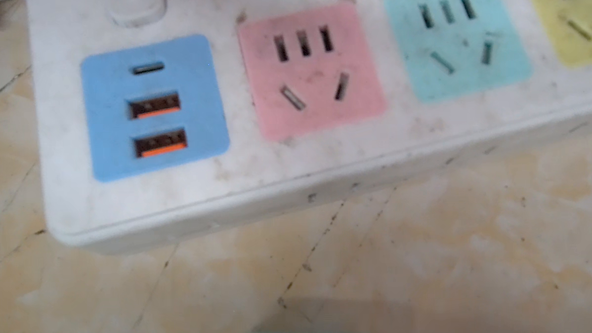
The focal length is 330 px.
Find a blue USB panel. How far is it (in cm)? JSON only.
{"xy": [155, 105], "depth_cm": 9.1}
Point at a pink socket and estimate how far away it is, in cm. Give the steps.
Position in the image: (311, 72)
Edges: (249, 84), (370, 54)
Size in the image = sqrt((370 - 249)^2 + (84 - 54)^2) = 125 px
Actual size ≈ 3.4 cm
Distance = focal length * actual size / size in the image = 330 * 3.4 / 125 = 9.0 cm
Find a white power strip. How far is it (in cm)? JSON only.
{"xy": [177, 205], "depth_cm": 8.1}
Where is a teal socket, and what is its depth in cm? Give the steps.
Position in the image: (456, 36)
Edges: (400, 51), (511, 21)
Size in the image = sqrt((511 - 400)^2 + (51 - 21)^2) = 115 px
Actual size ≈ 3.3 cm
Distance = focal length * actual size / size in the image = 330 * 3.3 / 115 = 9.5 cm
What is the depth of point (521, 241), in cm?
11.1
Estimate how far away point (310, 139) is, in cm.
8.5
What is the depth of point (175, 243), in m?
0.11
